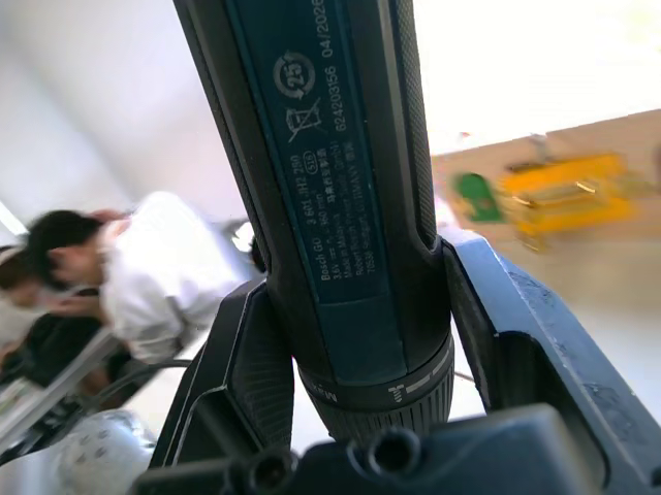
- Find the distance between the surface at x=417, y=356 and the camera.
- Looks like 7.9 cm.
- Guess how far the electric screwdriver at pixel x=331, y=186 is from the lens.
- I'd estimate 6.3 cm.
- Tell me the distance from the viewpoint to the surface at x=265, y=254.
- 7.4 cm, roughly.
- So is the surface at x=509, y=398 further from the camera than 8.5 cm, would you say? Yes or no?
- No
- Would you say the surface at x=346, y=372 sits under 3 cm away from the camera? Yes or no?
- No
